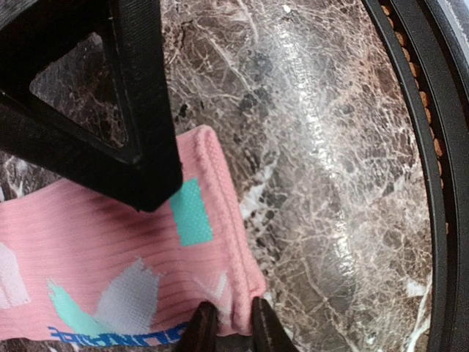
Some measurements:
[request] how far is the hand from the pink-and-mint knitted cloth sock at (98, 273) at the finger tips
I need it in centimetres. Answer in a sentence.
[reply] I estimate 5.9 cm.
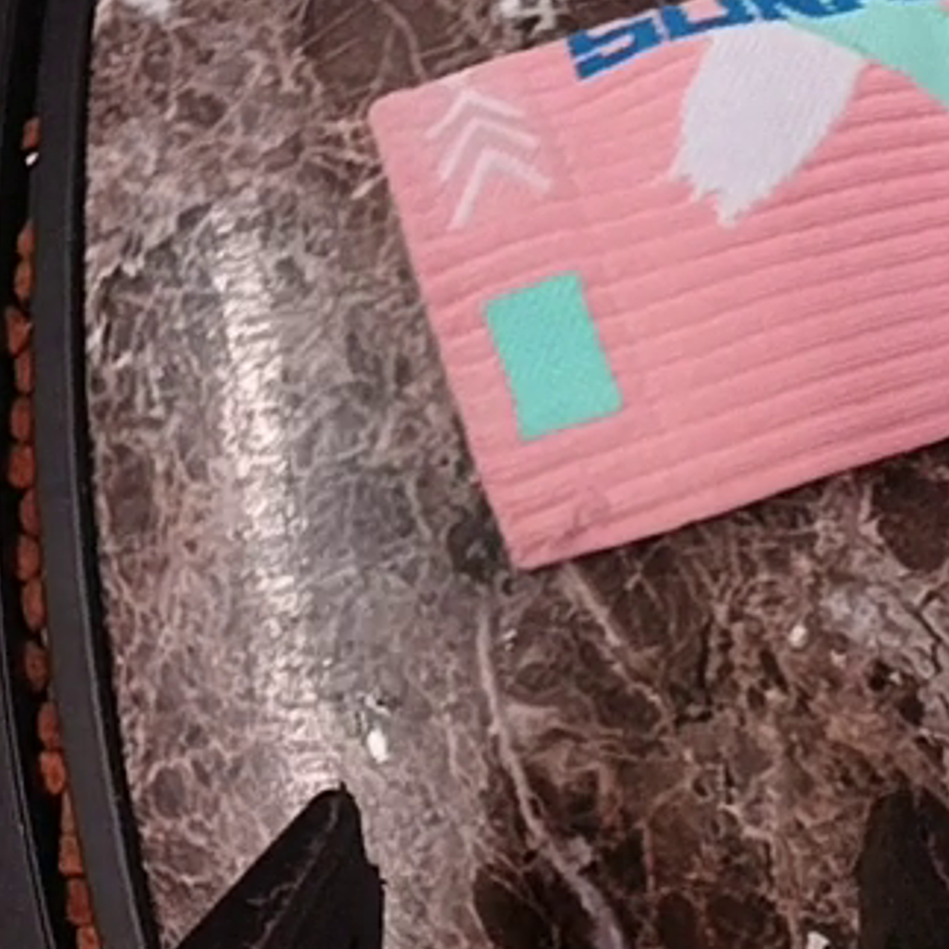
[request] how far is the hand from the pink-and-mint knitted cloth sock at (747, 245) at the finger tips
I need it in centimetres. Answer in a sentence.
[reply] I estimate 8.5 cm.
